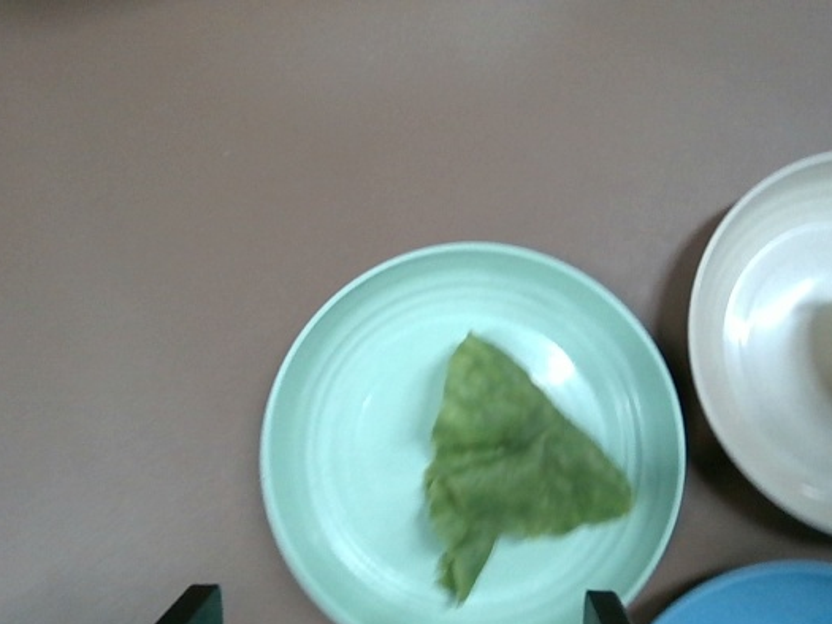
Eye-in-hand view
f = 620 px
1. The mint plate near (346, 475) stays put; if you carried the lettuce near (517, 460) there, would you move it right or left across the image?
left
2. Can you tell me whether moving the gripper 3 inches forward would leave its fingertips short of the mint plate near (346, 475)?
Yes
